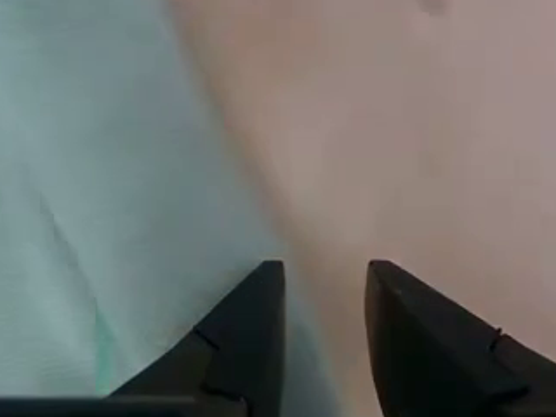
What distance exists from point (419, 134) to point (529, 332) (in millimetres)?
57

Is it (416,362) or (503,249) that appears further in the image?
(503,249)

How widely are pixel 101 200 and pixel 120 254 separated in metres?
0.02

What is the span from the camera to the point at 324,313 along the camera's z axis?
0.15m

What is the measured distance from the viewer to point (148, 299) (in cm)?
15.7

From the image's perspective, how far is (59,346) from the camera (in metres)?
0.16

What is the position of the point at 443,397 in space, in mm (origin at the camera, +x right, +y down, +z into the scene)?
(20, 23, 70)

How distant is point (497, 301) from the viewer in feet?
0.47

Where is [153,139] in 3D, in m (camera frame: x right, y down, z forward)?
(-0.037, -0.020, 0.165)

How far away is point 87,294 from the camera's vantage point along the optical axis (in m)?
0.16

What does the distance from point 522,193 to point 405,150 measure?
0.03 meters

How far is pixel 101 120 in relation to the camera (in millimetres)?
168

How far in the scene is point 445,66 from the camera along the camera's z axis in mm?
153

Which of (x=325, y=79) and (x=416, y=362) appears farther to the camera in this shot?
(x=325, y=79)

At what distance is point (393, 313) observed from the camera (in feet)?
0.28

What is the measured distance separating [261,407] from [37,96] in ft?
0.46

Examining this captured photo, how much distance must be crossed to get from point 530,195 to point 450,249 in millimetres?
24

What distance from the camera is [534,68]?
0.15 meters

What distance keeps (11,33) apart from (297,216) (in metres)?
0.11

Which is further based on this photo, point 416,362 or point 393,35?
point 393,35

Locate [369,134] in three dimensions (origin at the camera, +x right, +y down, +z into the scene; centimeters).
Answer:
(2.5, -2.0, 15.4)
